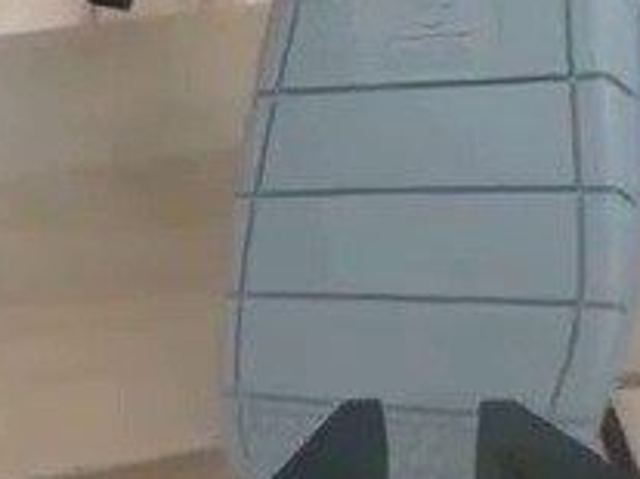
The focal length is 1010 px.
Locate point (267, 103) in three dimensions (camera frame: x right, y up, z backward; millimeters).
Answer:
(-13, 34, -252)

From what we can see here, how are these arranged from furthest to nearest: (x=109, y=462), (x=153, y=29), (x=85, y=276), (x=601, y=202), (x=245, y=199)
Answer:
(x=153, y=29) → (x=85, y=276) → (x=109, y=462) → (x=245, y=199) → (x=601, y=202)

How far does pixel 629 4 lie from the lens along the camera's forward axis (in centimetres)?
23.0

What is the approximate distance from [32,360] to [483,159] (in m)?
0.17

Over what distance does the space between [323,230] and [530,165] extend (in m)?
0.05

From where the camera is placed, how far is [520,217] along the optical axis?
22.6 cm

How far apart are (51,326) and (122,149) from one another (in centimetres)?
7.8

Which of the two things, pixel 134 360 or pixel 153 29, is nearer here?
pixel 134 360

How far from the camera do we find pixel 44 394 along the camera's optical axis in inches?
12.37

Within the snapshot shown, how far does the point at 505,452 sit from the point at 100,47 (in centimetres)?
34.8

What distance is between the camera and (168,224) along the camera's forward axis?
1.159ft

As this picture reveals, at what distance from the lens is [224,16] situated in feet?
1.37

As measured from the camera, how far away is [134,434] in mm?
305

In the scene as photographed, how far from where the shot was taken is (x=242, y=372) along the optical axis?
24.9cm

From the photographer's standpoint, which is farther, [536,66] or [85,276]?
[85,276]

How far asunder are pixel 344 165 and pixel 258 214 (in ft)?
0.08

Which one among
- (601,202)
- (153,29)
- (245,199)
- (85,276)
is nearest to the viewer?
(601,202)

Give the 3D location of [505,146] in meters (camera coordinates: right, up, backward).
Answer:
(0.043, 0.021, -0.229)

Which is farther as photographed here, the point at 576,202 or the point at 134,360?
the point at 134,360

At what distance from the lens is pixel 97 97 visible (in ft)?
1.28

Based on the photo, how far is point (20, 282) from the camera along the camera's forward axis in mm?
340

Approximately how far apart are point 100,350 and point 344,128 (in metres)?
0.13

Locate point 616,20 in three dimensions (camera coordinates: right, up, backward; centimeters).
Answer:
(6.8, 5.0, -22.7)
